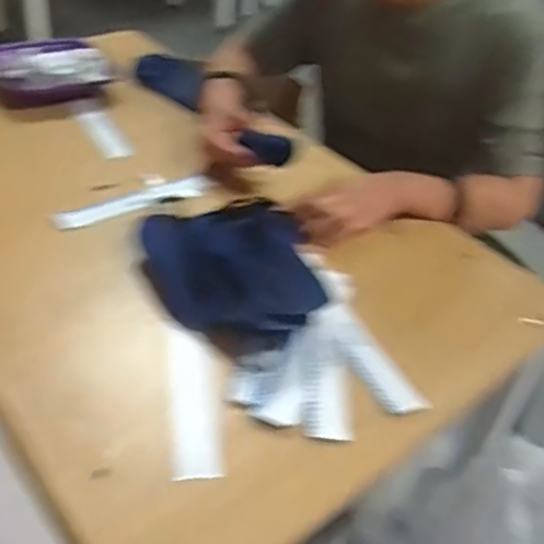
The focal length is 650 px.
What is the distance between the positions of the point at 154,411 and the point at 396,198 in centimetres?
44.6

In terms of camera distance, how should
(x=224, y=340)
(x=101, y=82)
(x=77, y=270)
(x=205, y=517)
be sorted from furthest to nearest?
1. (x=101, y=82)
2. (x=77, y=270)
3. (x=224, y=340)
4. (x=205, y=517)

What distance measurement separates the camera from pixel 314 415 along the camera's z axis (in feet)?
1.975

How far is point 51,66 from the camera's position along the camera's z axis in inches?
42.17

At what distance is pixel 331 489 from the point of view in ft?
1.816

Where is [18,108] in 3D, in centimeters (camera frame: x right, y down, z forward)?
(-40.2, -25.8, 101.7)

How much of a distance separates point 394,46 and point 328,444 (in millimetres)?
646

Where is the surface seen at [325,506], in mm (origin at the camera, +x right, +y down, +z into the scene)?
(44, 191, 543)

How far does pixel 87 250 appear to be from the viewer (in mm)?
764

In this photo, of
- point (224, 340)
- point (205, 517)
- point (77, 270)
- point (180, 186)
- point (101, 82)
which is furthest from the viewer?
point (101, 82)

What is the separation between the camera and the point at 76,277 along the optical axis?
73.1 cm

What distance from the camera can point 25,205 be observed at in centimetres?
81.9

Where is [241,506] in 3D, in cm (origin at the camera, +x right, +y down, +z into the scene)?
(-2.4, 18.5, 52.3)

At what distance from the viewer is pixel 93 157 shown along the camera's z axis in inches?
36.17

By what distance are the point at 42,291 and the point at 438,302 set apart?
0.446 metres

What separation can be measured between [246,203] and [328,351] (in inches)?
9.69

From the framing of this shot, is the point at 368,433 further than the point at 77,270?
No

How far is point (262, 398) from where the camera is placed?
1.993 ft

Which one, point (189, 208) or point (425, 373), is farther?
point (189, 208)

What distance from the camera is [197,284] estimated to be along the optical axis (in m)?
0.704

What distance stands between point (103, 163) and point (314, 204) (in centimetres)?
31.3

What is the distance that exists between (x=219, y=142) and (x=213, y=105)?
0.363 ft

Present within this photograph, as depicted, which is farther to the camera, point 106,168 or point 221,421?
point 106,168
